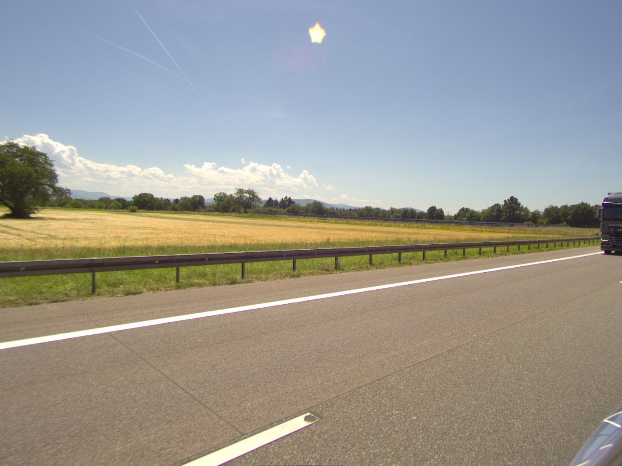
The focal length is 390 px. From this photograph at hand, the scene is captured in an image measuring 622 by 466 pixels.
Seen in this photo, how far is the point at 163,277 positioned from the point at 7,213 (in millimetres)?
70926

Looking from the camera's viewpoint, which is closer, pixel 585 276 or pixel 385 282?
pixel 385 282

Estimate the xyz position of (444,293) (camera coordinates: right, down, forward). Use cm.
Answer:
(299, 130, 870)

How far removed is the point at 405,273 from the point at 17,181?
66875 millimetres

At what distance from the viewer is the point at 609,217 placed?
2425 cm

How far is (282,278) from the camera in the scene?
35.6 feet

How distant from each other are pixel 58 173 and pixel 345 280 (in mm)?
71596

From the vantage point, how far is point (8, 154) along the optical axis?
65262mm

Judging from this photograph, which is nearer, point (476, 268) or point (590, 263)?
point (476, 268)

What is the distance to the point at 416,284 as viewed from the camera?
32.6 feet

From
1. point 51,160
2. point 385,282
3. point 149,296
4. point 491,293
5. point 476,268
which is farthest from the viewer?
point 51,160

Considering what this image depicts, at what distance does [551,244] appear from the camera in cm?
3031

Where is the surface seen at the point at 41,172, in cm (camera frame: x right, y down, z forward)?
(-4556, -988, 6450)

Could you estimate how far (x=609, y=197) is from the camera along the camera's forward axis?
24504 millimetres

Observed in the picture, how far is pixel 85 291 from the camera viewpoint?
8874 mm

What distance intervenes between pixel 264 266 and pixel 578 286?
976cm

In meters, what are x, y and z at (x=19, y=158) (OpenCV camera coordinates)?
(-50.49, -12.43, 66.05)

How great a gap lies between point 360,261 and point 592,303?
10.3 meters

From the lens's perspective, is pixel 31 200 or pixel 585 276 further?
pixel 31 200

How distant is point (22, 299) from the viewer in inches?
294

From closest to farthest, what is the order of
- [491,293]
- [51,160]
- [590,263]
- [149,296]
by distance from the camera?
[149,296]
[491,293]
[590,263]
[51,160]

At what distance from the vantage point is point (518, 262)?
54.0ft

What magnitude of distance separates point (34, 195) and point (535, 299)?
73883 millimetres
